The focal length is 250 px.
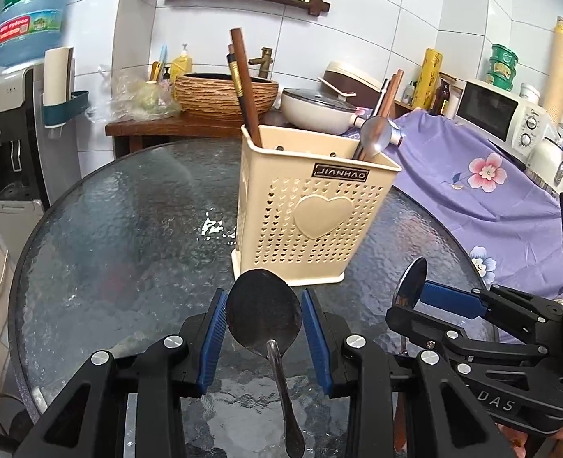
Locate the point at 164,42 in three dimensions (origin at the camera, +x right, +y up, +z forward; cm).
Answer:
(-52.4, 86.6, 83.2)

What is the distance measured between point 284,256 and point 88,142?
913 mm

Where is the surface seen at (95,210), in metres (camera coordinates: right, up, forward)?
(-0.285, 0.029, 0.312)

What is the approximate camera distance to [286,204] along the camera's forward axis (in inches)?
8.13

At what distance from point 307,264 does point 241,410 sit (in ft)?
0.532

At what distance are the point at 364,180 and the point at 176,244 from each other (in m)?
0.232

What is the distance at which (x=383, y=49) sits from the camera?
1007mm

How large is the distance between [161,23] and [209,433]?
53.43 inches

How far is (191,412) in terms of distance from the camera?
0.502 feet

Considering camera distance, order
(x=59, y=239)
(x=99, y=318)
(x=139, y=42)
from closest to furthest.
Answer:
(x=99, y=318)
(x=59, y=239)
(x=139, y=42)

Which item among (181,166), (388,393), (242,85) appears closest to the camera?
(388,393)

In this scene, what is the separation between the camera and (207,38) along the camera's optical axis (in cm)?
87.1

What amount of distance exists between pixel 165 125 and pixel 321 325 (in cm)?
79.3

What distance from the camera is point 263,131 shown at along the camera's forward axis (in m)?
0.229

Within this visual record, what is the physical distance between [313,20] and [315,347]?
1316mm

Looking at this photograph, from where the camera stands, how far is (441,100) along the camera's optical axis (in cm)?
90.1

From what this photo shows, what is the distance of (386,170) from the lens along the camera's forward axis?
21.0cm

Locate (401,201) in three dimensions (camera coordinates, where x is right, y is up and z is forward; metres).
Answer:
(0.288, 0.066, 0.556)

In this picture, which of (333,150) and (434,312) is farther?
(434,312)

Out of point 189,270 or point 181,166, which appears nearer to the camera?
point 189,270

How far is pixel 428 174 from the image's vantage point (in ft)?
2.518

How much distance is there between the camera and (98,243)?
265 mm

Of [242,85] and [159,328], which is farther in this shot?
[159,328]
